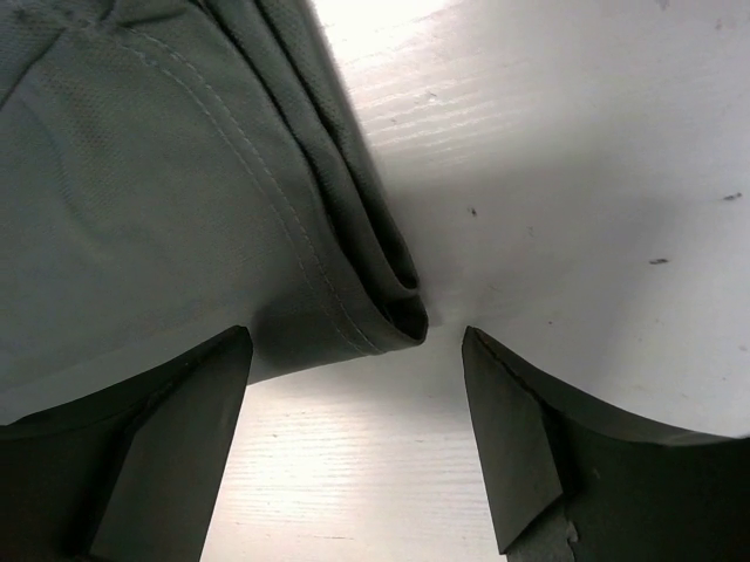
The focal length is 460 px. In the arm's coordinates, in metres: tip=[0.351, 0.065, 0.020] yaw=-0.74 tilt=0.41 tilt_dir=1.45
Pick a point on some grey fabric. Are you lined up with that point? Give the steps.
Grey fabric: pixel (191, 187)
Going straight down, the gripper lands at: (359, 332)
Offset right in the picture ≈ -0.057 m
Offset up in the picture ≈ 0.043 m
Picture right, in the arm's axes = (cos(yaw), sin(yaw)) = (cos(-0.74), sin(-0.74)) = (0.738, -0.674)
Picture up, in the arm's axes = (-sin(yaw), cos(yaw)) = (0.674, 0.738)
Move = offset right × picture right + offset up × picture up = -0.057 × (0.738, -0.674) + 0.043 × (0.674, 0.738) = (-0.013, 0.070) m
New position = tip + move = (0.351, 0.065) + (-0.013, 0.070) = (0.338, 0.135) m
Length of the move = √((-0.013)² + 0.070²) = 0.071 m
Lined up (within 0.02 m)? 0.071 ≥ 0.02, so no
